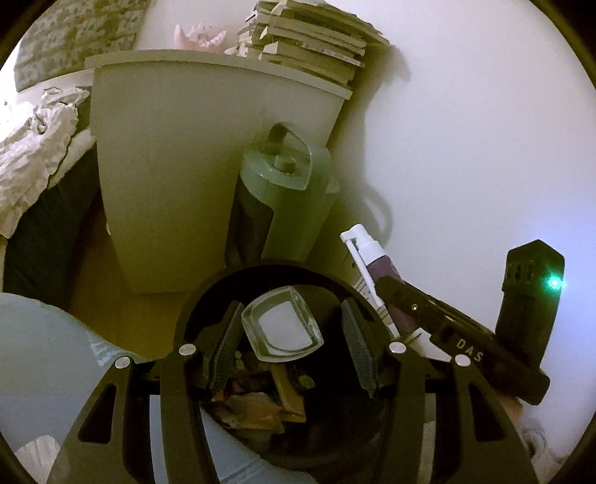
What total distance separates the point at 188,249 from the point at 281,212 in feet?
1.238

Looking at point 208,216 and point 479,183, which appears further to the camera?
point 208,216

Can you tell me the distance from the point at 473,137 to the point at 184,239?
2.309 ft

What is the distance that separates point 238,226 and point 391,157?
0.359 metres

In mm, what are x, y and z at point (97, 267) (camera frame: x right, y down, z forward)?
(-772, 74, 657)

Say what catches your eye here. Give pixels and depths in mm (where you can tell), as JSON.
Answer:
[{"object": "clear plastic lid", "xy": [282, 329]}, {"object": "black trash bin", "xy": [193, 309], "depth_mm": 234}]

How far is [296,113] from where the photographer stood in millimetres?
460

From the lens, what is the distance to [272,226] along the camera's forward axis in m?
0.398

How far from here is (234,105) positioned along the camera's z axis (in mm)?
397

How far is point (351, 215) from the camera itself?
53.8cm

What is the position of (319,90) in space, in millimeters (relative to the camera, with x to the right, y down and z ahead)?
(59, -362, 432)

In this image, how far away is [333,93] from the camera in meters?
0.439

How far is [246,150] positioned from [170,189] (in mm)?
209

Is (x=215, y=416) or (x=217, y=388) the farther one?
(x=215, y=416)

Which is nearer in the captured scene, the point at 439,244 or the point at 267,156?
the point at 439,244

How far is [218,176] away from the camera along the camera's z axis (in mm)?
499

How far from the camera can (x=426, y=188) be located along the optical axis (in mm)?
362

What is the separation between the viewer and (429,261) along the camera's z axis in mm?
366
